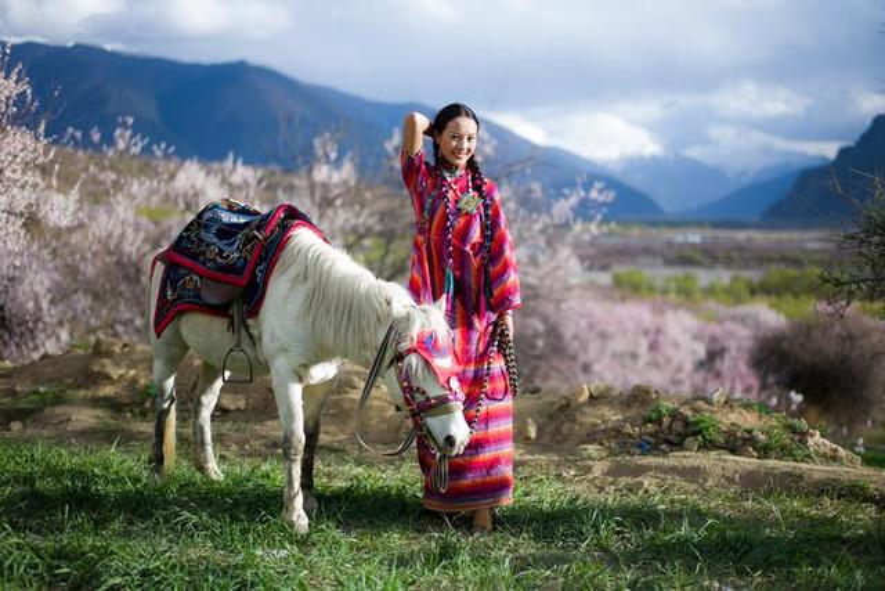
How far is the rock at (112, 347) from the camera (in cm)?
836.7
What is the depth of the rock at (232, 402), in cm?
777.3
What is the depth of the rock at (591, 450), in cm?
636.7
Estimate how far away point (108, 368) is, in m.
8.05
